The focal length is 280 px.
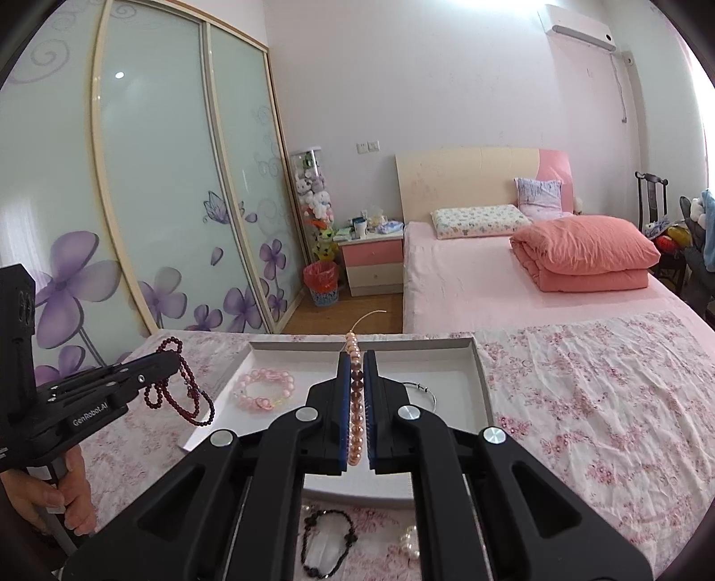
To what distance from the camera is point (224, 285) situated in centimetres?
136.3

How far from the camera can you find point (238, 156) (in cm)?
144.6

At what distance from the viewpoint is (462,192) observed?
1.882 metres

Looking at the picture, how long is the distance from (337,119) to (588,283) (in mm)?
1998

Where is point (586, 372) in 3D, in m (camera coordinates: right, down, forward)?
(0.293, 0.105, 0.249)

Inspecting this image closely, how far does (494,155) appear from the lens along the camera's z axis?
1717 mm

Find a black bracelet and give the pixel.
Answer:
[329, 545]

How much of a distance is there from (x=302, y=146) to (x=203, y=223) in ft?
3.930

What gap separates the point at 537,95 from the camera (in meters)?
1.434

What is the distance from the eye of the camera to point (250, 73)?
1447 mm

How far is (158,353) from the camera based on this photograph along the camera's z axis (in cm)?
16.0

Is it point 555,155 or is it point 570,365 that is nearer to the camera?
point 570,365

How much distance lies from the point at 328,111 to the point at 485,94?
1.247 meters

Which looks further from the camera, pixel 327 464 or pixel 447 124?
pixel 447 124

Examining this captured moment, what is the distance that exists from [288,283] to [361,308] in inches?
23.23

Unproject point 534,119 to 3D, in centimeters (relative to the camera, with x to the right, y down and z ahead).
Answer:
(141.5, -135.8, 154.4)

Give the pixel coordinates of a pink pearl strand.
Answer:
(356, 402)

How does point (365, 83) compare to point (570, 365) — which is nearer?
point (570, 365)

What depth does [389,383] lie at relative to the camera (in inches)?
3.82
